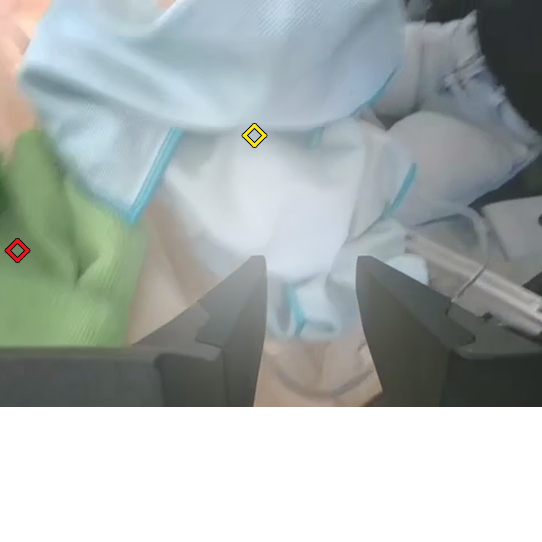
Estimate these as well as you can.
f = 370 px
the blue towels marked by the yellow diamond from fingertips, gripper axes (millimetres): left 24, up 24 and forward 104
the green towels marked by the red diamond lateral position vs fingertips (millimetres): left 130
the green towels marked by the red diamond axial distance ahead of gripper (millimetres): 52
